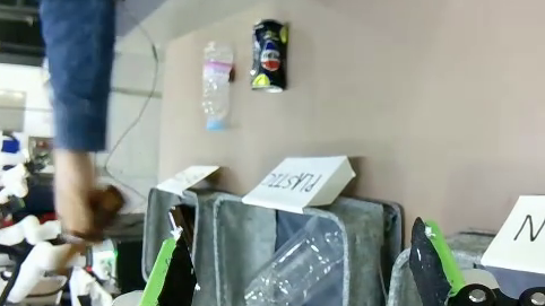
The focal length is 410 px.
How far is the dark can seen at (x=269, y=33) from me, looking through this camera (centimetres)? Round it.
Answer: 64cm
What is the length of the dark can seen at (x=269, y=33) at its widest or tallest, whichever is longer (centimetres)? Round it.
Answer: 12cm
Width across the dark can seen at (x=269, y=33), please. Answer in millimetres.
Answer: 52mm
